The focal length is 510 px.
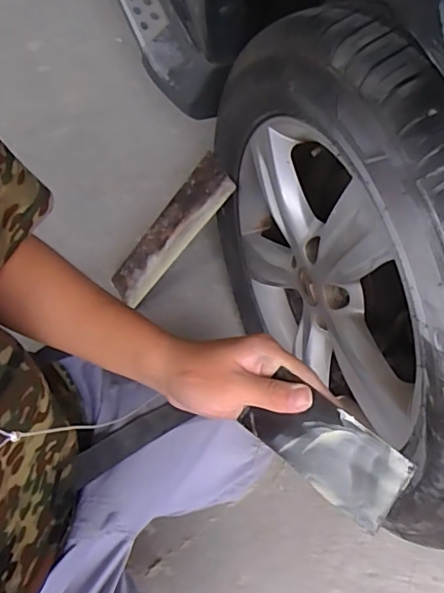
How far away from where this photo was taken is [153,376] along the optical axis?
414 millimetres

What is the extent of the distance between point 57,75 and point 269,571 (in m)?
1.239

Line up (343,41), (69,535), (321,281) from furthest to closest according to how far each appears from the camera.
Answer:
1. (321,281)
2. (69,535)
3. (343,41)

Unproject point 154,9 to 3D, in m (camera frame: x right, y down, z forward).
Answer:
(-0.136, -0.572, 0.979)

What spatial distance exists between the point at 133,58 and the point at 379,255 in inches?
42.80

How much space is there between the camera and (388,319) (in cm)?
66.8

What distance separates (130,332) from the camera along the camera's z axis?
427mm

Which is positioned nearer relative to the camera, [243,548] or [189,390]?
[189,390]

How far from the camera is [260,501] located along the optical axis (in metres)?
0.900

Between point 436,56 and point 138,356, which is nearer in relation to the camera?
point 436,56

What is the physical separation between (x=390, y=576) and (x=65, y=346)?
27.18 inches

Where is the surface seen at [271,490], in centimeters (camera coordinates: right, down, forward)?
(8.4, 32.9, 90.6)

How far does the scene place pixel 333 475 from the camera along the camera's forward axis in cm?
38.0

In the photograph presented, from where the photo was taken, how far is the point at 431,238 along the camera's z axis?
1.364 feet

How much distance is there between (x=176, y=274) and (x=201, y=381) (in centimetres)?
68.3

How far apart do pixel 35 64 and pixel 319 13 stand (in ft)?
3.522

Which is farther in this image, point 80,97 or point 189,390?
point 80,97

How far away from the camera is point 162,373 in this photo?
403 mm

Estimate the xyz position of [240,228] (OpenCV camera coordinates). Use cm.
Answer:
(3.2, -11.9, 88.2)

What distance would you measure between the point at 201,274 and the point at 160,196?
226 millimetres

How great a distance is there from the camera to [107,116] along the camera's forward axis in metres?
1.257

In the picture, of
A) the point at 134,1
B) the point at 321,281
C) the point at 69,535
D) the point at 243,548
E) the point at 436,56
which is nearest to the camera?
the point at 436,56

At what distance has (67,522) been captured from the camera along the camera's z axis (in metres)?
0.537
